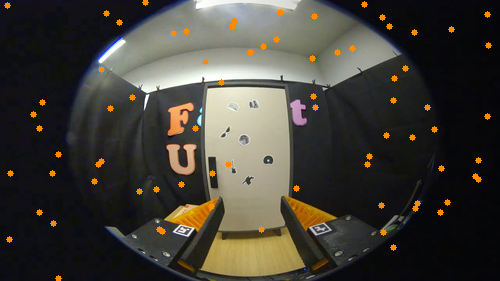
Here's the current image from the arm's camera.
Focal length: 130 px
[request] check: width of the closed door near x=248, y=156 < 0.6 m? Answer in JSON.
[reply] {"value": true}
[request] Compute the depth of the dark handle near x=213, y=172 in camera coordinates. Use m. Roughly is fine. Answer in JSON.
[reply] {"value_m": 0.49}
